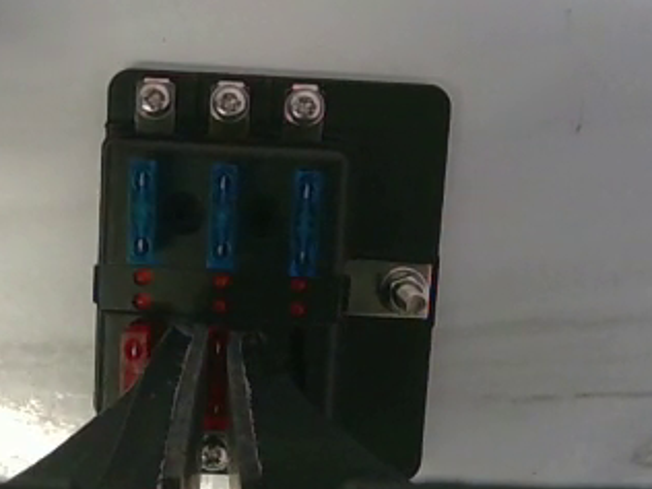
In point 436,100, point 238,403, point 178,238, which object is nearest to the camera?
point 238,403

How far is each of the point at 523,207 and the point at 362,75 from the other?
4.4 cm

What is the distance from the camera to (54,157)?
6.52 inches

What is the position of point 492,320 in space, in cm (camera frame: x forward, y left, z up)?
(18.1, -3.5, -1.7)

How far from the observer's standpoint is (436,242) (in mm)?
173

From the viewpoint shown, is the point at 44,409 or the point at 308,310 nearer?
the point at 308,310

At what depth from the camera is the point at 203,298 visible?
0.148 meters

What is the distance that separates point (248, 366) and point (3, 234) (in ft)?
0.250

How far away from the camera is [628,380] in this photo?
0.186 m

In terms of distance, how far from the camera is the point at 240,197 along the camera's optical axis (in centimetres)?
14.8

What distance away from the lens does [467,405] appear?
182mm

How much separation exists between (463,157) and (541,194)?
19 millimetres

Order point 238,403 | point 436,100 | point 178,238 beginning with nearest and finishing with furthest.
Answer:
point 238,403 → point 178,238 → point 436,100

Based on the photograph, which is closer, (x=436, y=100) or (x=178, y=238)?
(x=178, y=238)

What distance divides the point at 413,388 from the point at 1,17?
0.116 metres

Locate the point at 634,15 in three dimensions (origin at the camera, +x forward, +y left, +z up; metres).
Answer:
(0.176, -0.063, 0.047)

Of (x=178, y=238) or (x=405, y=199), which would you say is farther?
(x=405, y=199)

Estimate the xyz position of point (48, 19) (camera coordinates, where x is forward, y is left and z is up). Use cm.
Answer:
(16.2, 5.7, 4.7)

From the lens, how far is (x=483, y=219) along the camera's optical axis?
0.178 m

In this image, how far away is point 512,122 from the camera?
17.6 centimetres

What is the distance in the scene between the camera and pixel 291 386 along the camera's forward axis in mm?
110

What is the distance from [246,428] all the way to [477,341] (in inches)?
3.74

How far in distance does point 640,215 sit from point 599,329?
26 mm
